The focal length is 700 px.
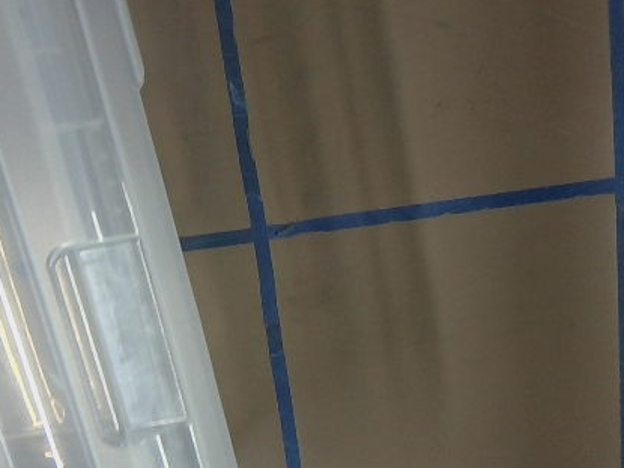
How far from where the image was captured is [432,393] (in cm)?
48.2

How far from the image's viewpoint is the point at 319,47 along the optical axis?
16.94 inches

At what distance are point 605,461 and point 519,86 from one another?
273 mm

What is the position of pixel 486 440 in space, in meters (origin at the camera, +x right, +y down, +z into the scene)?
(0.123, 0.145, 0.491)

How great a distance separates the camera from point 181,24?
1.390ft

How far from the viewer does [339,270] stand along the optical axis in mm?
461

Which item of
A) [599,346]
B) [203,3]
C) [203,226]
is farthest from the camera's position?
[599,346]

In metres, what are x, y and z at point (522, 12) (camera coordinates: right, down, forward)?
(0.128, -0.134, 0.432)

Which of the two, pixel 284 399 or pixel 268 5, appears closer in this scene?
pixel 268 5

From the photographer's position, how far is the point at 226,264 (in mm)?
456

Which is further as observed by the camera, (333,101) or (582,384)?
(582,384)

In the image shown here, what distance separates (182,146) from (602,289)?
0.29 meters

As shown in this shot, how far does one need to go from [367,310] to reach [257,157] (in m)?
0.12

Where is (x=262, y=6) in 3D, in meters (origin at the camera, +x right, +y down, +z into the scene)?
(-0.030, -0.136, 0.424)

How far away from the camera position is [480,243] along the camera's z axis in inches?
18.15

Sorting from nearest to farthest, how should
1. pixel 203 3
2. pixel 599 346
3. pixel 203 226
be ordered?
pixel 203 3
pixel 203 226
pixel 599 346

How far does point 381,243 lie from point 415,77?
106 mm

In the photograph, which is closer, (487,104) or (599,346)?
(487,104)

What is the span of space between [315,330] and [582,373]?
18.8 centimetres

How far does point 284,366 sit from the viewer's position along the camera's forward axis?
1.551 ft

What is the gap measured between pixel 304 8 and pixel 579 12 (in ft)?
0.55

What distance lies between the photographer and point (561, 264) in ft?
1.53

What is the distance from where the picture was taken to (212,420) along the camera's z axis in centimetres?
29.4
